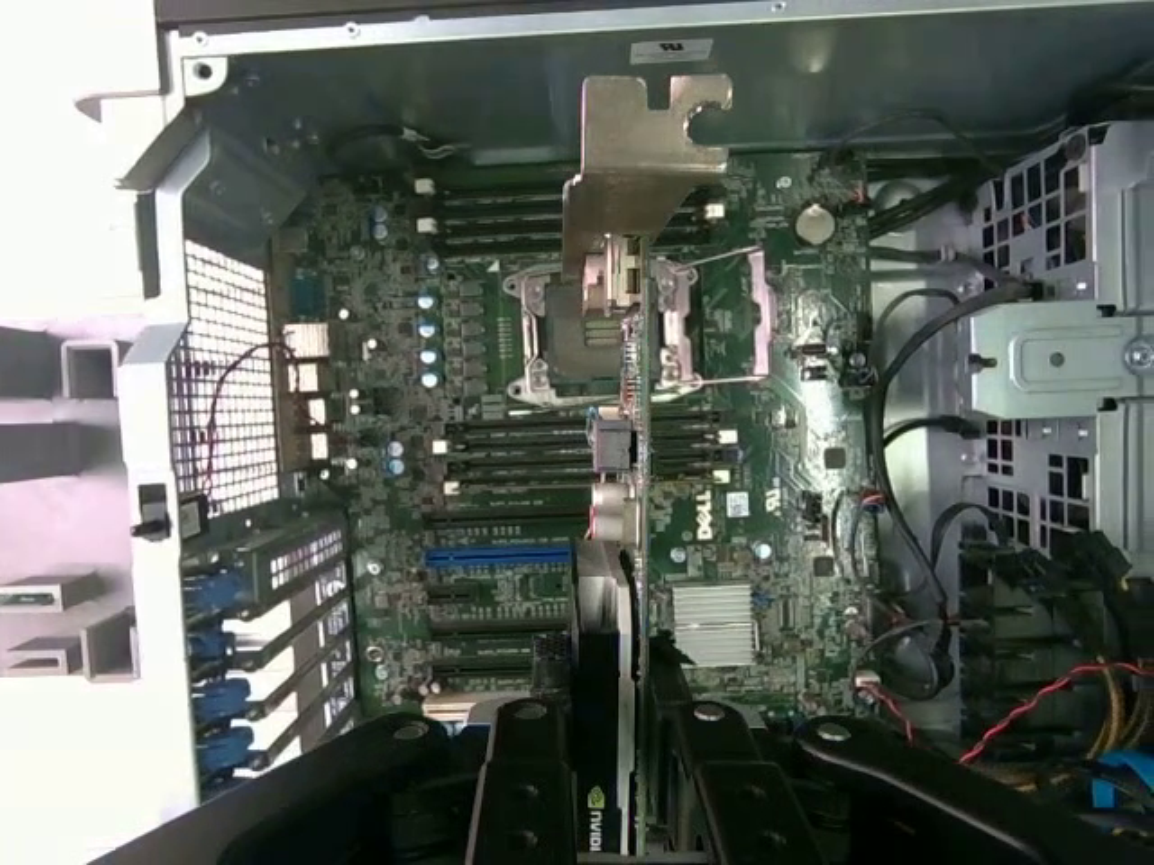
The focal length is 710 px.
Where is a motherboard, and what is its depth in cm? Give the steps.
Pixel: (458, 382)
Endpoints: (300, 454), (862, 433)
Size in the image = √((862 - 300)² + (454 - 433)²) = 562 px
True size ≈ 29.6 cm
Distance = focal length × true size / size in the image = 710 × 29.6 / 562 = 37.4 cm
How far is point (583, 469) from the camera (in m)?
0.378
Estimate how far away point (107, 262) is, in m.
0.403
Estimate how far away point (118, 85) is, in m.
0.230
